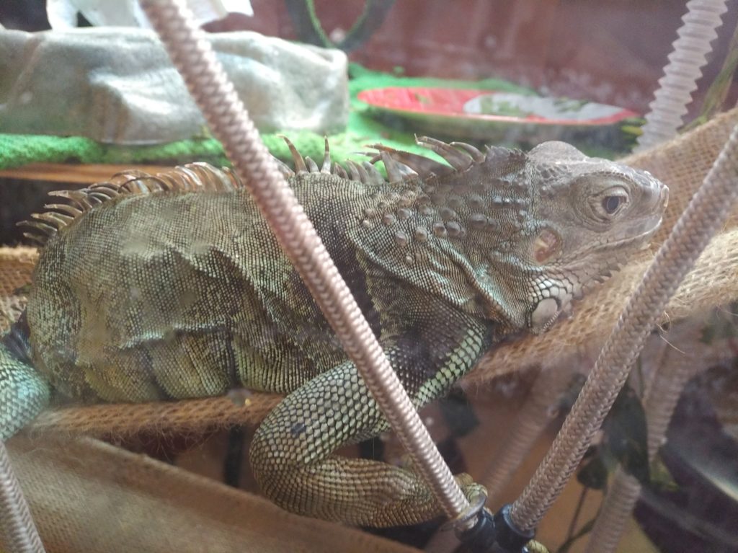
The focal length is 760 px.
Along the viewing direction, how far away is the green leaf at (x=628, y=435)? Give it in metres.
Approximately 0.478 metres.
